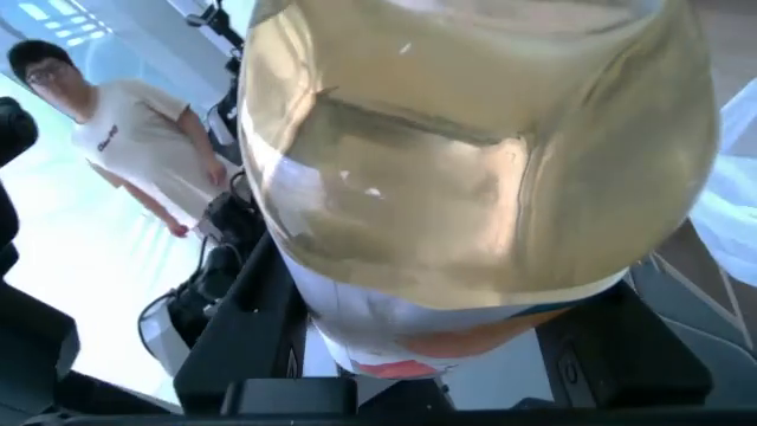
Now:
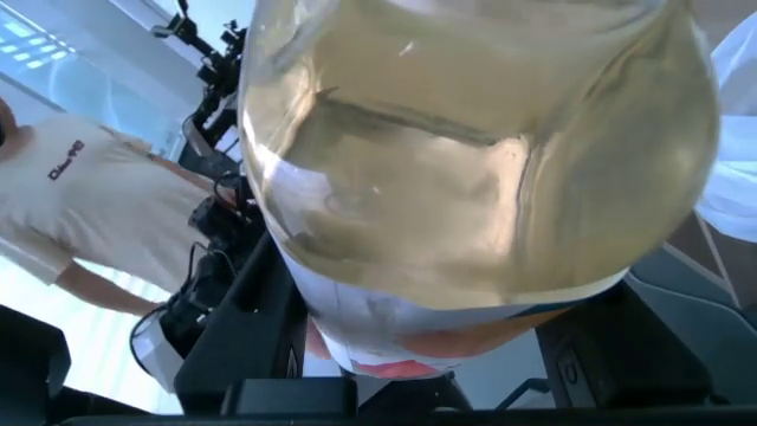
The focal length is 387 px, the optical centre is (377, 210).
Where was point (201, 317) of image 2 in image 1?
[208, 307]
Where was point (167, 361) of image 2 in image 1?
[172, 347]
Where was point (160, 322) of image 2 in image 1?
[168, 308]
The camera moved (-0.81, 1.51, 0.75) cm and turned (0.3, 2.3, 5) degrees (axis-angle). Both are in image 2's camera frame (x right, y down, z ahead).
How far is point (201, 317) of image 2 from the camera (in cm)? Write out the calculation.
Match in image 1: (208, 307)
Lens distortion: small
With the camera's turn undone = (208, 307) rotated by (-0.3, -2.3, -5) degrees = (198, 326)
Shift in y = 326 - 317 = 9 px, too small to triangulate
Depth ≈ 56.1 cm
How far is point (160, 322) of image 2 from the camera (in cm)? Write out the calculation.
Match in image 1: (168, 308)
Lens distortion: small
With the camera's turn undone = (168, 308) rotated by (-0.3, -2.3, -5) degrees = (157, 331)
Shift in y = 331 - 322 = 9 px, too small to triangulate
Depth ≈ 56.3 cm
